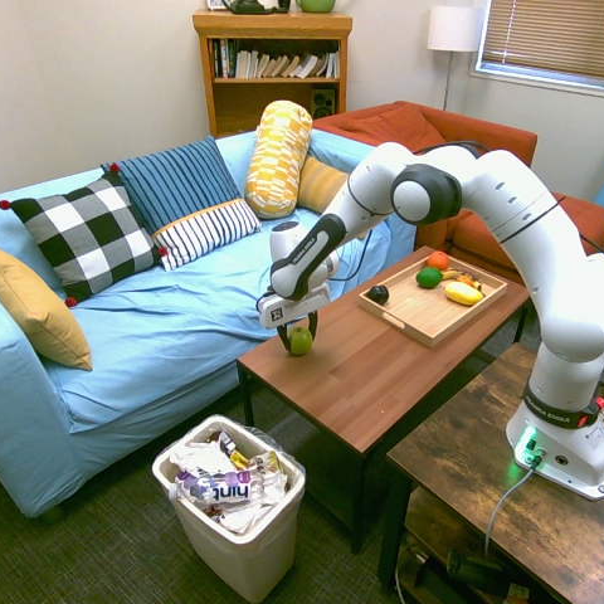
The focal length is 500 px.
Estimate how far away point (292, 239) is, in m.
1.166
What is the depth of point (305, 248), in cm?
103.2
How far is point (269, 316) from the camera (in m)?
1.249
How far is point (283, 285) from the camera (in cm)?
108.9
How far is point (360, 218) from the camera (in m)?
0.975
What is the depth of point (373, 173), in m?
0.920
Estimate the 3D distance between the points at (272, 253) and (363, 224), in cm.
29.8
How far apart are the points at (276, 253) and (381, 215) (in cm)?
31.7
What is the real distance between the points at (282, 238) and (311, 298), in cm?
20.6
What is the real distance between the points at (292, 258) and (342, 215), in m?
0.153
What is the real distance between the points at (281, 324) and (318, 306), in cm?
11.3
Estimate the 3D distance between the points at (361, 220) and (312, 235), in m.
0.106
